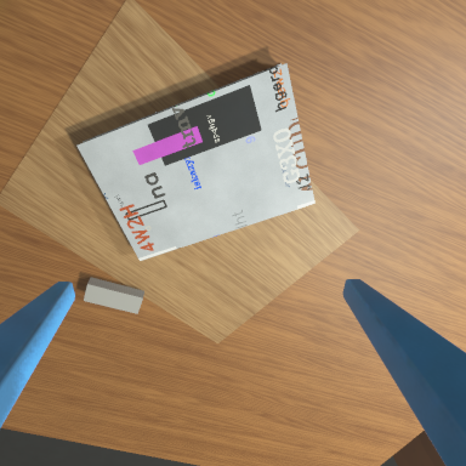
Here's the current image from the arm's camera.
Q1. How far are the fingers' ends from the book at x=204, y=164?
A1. Distance is 18.3 cm.

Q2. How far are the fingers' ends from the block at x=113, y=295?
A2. Distance is 26.0 cm.

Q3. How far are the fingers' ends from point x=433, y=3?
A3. Distance is 29.2 cm.

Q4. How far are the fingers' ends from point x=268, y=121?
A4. Distance is 19.4 cm.

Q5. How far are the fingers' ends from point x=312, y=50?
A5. Distance is 23.5 cm.

